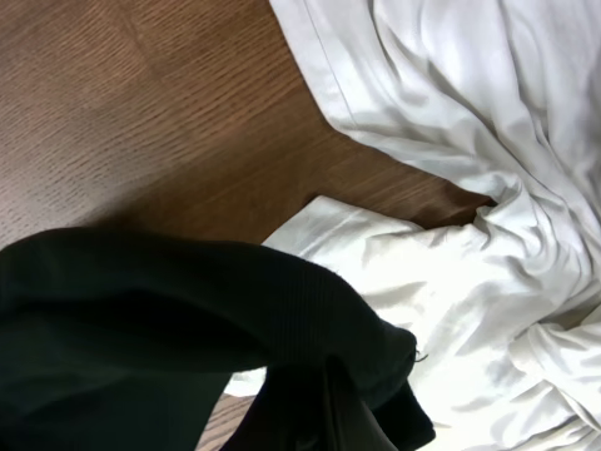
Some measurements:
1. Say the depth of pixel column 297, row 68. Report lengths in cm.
22.8cm.
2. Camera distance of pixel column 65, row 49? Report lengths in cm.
23.2cm.
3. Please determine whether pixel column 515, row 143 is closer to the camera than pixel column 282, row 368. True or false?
False.
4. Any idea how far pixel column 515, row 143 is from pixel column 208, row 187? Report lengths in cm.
17.4cm.
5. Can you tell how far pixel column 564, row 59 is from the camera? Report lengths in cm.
19.8cm.
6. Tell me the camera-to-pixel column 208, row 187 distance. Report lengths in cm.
24.6cm.
